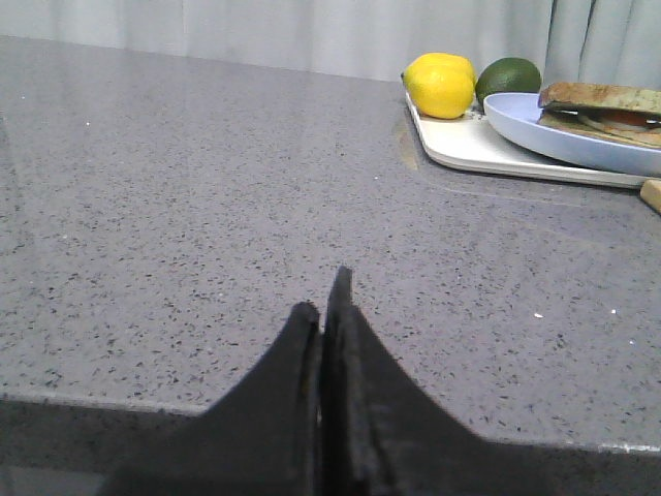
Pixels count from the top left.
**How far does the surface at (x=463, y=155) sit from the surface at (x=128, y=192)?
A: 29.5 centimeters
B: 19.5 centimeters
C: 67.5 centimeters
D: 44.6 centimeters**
A

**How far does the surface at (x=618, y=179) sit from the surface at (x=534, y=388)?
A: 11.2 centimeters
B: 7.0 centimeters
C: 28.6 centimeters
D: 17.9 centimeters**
C

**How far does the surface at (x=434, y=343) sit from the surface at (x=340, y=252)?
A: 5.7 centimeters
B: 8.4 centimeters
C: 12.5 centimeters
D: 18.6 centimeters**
B

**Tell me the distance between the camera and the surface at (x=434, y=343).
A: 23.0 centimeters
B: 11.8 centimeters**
A

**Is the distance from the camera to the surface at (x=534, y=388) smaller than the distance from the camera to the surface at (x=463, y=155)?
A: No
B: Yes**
B

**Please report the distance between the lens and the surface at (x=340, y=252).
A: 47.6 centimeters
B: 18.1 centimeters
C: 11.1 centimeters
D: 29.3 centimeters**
D

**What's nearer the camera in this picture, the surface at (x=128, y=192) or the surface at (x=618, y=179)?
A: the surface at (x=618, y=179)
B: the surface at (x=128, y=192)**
B

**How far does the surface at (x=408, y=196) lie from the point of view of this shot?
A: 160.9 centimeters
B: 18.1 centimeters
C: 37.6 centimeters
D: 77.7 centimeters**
C

